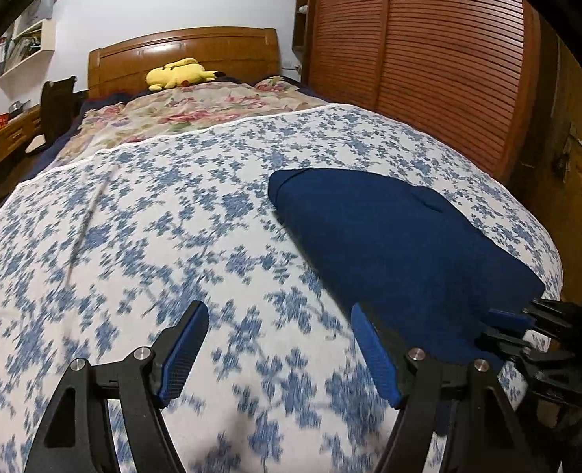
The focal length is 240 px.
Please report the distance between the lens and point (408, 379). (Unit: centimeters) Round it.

about 6 cm

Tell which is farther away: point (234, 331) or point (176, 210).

point (176, 210)

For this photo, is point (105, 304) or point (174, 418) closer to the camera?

point (174, 418)

